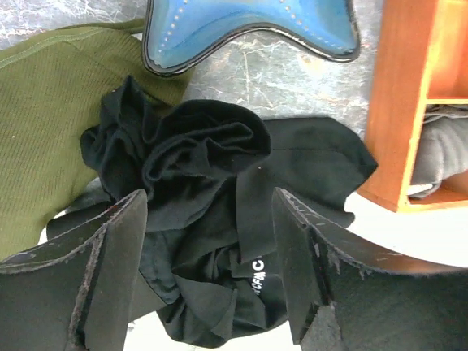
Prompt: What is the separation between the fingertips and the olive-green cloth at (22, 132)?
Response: Approx. 11.6 cm

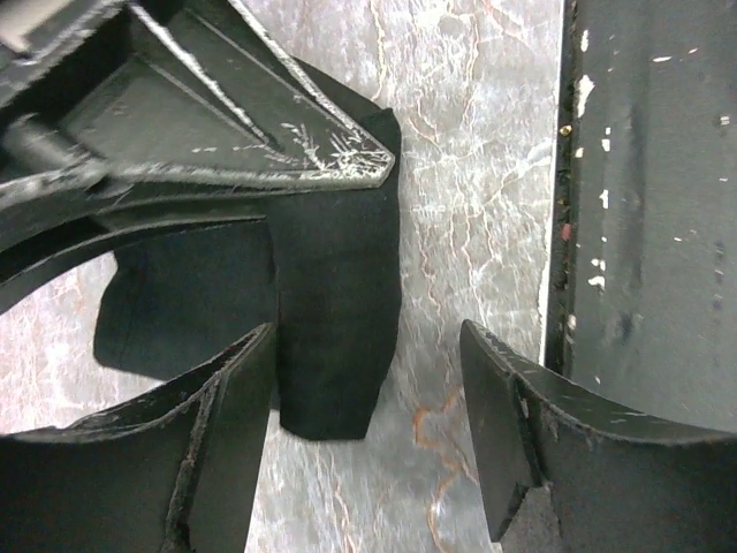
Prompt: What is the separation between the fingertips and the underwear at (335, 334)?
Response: Approx. 1.1 cm

